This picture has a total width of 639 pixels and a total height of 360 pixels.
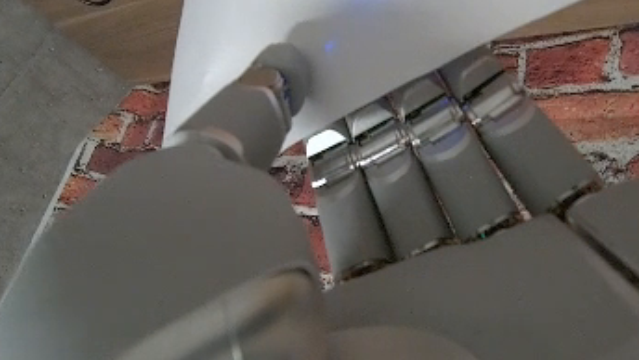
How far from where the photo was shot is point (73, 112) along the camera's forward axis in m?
0.919

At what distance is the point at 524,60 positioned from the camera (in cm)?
44.2

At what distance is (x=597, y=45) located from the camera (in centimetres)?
40.4

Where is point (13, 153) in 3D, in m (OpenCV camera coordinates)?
(-0.562, -0.051, 0.861)

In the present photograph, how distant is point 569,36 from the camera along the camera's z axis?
426 mm

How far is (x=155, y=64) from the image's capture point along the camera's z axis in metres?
0.831

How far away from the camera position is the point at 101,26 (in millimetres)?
788

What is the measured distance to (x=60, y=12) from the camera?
798 millimetres

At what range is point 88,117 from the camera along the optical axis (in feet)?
3.070

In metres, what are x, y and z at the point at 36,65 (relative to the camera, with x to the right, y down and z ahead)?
(-0.533, -0.206, 0.863)

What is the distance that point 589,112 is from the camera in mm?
382

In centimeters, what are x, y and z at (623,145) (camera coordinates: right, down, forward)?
(28.6, -2.9, 35.4)
